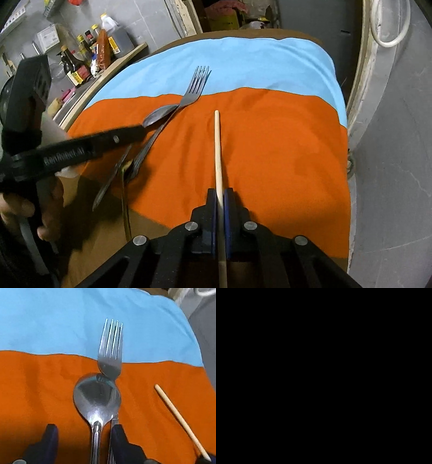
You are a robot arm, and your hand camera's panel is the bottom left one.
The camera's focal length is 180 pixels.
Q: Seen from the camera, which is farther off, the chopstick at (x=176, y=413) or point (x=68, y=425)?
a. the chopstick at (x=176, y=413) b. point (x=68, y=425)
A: a. the chopstick at (x=176, y=413)
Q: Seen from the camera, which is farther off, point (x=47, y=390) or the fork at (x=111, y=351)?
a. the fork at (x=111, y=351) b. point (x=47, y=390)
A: a. the fork at (x=111, y=351)
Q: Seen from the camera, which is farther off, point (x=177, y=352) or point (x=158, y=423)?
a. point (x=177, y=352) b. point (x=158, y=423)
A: a. point (x=177, y=352)
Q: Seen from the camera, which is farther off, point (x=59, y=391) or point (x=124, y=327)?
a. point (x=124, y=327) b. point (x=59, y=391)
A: a. point (x=124, y=327)
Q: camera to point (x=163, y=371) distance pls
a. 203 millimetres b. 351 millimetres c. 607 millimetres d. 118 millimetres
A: a. 203 millimetres
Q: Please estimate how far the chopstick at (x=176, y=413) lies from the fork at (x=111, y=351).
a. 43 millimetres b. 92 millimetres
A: b. 92 millimetres
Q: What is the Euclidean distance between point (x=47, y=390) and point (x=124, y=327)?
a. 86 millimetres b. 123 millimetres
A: b. 123 millimetres
